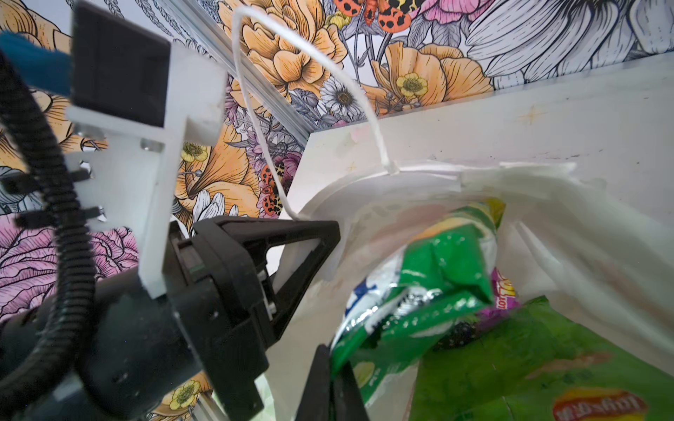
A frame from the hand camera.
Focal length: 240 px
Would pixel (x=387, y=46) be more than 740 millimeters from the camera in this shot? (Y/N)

N

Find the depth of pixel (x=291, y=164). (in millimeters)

744

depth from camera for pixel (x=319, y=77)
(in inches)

21.8

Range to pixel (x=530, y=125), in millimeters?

365

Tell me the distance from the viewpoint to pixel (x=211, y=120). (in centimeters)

9.7

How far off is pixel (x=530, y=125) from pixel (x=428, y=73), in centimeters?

19.7

